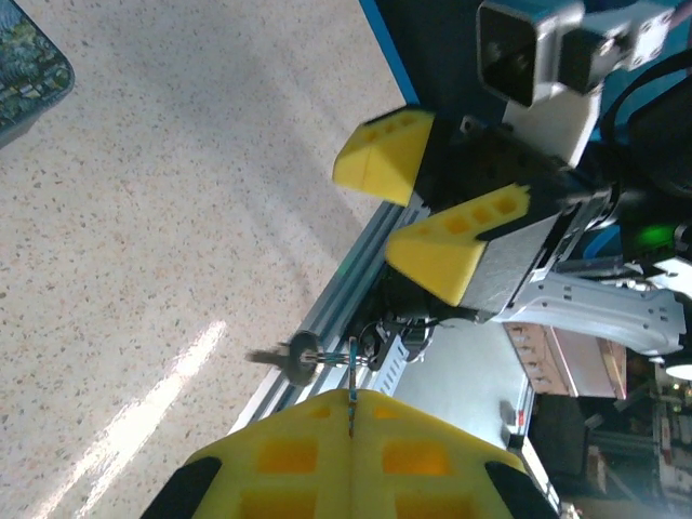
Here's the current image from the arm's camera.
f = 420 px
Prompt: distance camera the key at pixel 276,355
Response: The depth is 16 in.

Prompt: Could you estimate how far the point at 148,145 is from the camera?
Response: About 13 in from the camera.

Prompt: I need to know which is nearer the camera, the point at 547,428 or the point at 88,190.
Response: The point at 88,190 is the nearer one.

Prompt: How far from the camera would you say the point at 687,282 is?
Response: About 11 in.

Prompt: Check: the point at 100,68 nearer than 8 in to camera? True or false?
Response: false

